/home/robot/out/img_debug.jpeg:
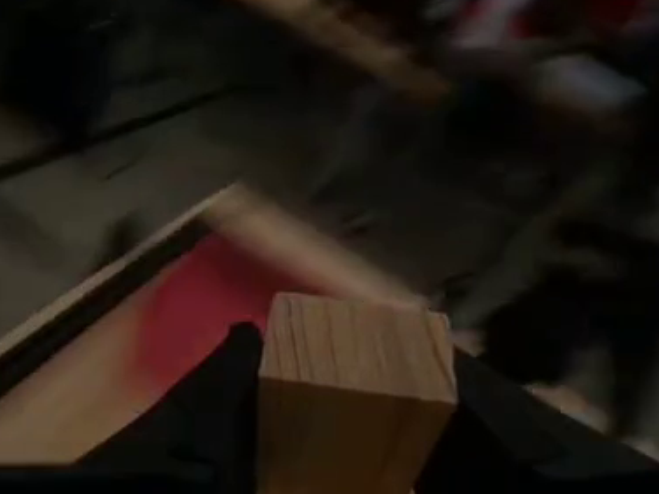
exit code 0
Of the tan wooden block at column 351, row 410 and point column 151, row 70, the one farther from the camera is point column 151, row 70.
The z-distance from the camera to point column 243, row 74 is 372 centimeters.
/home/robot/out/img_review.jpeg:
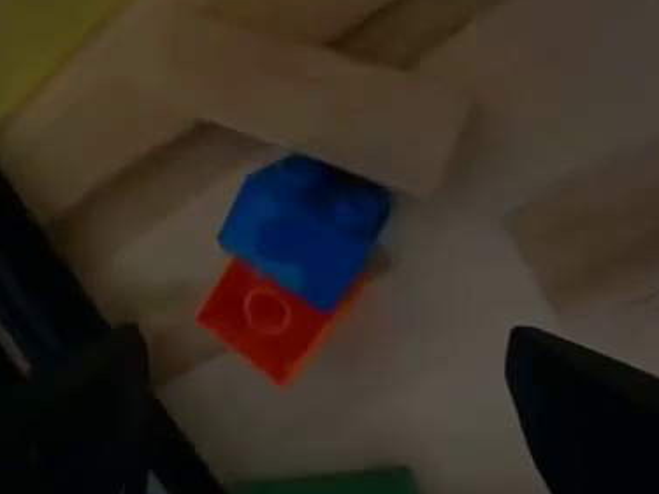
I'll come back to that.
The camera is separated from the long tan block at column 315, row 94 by 14 centimeters.
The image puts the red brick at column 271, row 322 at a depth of 15 centimeters.
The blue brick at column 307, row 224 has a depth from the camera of 13 centimeters.
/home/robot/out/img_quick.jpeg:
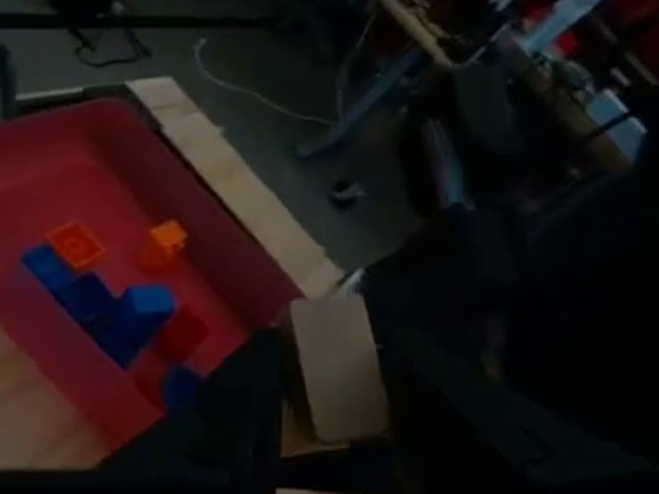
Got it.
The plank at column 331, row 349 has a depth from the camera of 10 centimeters.
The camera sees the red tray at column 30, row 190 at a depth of 43 centimeters.
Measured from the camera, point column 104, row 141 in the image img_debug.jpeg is 246 centimeters away.
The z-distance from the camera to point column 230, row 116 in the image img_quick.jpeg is 251 centimeters.
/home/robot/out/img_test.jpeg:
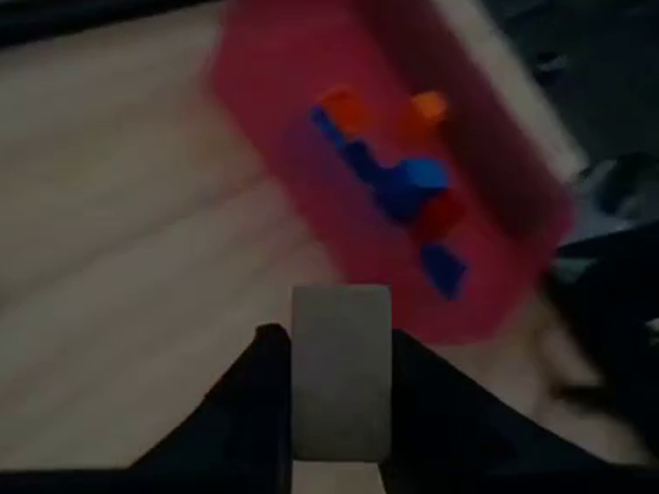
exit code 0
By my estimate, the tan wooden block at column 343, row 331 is 9 centimeters from the camera.
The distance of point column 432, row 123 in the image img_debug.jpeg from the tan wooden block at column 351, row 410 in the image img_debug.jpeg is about 265 centimeters.
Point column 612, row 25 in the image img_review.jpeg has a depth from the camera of 13 centimeters.
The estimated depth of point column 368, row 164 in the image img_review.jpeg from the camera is 14 centimeters.
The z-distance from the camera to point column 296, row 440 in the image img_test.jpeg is 8 centimeters.
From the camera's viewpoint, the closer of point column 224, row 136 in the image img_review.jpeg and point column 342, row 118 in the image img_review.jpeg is point column 342, row 118 in the image img_review.jpeg.
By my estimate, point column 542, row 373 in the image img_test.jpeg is 46 centimeters from the camera.
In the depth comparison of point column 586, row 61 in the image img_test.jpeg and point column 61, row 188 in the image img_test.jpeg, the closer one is point column 61, row 188 in the image img_test.jpeg.
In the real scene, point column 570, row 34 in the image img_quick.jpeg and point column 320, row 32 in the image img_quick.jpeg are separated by 172 centimeters, point to point.
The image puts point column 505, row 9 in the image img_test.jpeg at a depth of 251 centimeters.
